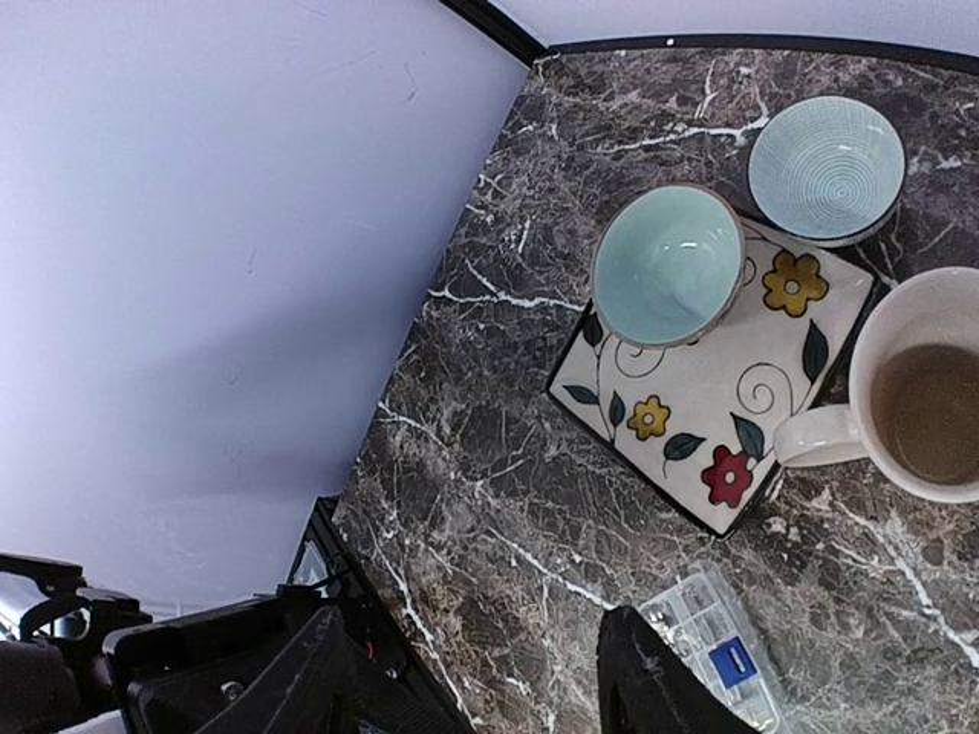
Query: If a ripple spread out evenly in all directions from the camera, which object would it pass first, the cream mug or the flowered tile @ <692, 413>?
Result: the cream mug
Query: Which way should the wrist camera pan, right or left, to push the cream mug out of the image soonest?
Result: left
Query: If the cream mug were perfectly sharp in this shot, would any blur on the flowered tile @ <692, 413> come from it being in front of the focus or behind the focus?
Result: behind the focus
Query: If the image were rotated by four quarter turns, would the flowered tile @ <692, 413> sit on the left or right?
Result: right
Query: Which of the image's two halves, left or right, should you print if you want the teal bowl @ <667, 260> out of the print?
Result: left
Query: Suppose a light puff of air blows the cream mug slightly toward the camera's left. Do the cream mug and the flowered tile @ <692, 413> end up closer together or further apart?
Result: closer together
